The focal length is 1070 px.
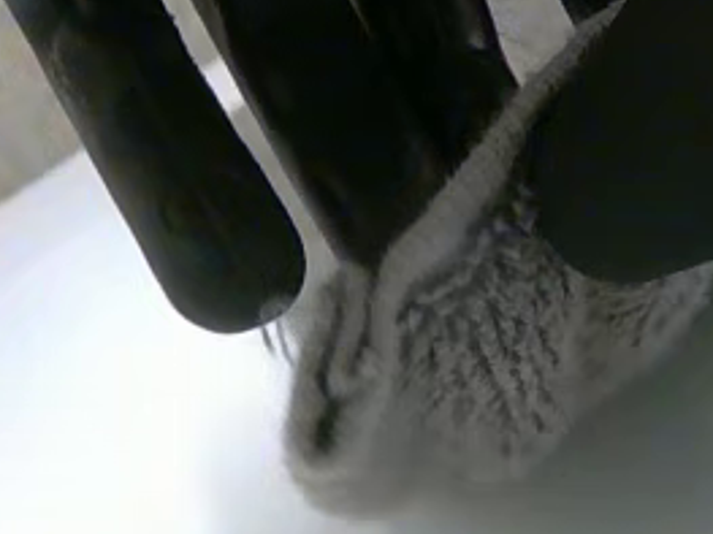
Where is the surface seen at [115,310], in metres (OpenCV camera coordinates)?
(-0.078, 0.015, 0.365)

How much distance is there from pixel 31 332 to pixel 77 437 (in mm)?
107

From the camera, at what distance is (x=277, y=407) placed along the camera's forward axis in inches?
9.83

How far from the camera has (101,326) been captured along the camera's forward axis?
359mm

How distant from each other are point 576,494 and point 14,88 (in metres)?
0.512

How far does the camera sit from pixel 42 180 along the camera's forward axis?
0.619 metres

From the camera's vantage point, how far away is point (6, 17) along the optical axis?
0.605 metres

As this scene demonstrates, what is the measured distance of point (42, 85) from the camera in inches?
24.31

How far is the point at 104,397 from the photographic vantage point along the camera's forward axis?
310 millimetres

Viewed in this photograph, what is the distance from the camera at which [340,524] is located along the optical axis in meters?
0.201

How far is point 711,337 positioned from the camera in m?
0.181

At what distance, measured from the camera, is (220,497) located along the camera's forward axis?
23.2cm

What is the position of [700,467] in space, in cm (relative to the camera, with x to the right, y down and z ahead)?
(5.4, 3.1, 16.0)

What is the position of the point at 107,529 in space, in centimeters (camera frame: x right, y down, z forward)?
(-5.5, 6.0, 24.9)
